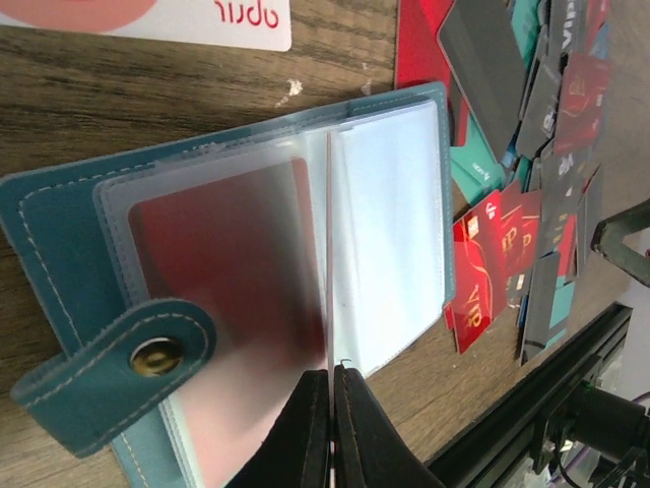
1. In terms of distance to the camera, which is greater: the spot at pixel 51,161 or the spot at pixel 392,110?
A. the spot at pixel 51,161
B. the spot at pixel 392,110
B
2. From the viewpoint of this shot, is the spot at pixel 106,191 under 17 centimetres away?
A. Yes
B. No
A
3. Determine whether the spot at pixel 433,83 is located at a distance greater than 7.2 centimetres from the camera.
A. No
B. Yes
B
4. I'd like the distance from the camera to the spot at pixel 415,425.
A. 39 centimetres
B. 22 centimetres
B
5. What depth would a depth sensor at the camera report for the spot at pixel 100,304?
A. 9 centimetres
B. 2 centimetres
C. 5 centimetres
A
